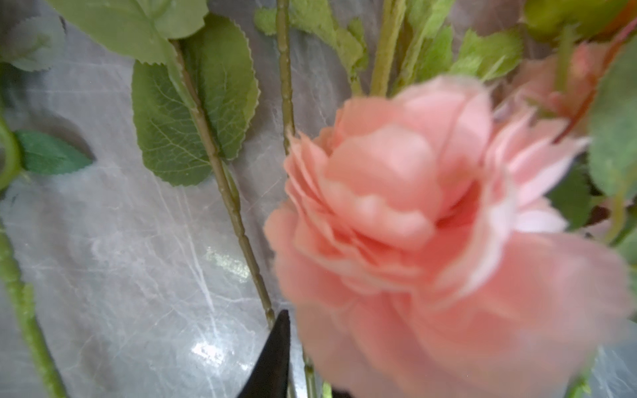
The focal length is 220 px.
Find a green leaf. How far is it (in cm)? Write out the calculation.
Location: (49, 156)
Edges: (47, 174), (55, 137)
Size in pixels = sqrt((55 - 47)^2 + (174 - 137)^2) = 38 px
Physical size ≈ 1.7 cm
Depth = focal length * physical size / size in pixels = 220 * 1.7 / 38 = 9.8 cm
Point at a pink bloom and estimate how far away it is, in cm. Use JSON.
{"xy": [534, 80], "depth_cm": 8.4}
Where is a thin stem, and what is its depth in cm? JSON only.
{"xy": [180, 78], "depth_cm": 9.2}
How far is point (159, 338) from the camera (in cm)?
11.3
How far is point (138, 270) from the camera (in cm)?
11.3
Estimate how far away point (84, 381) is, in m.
0.11
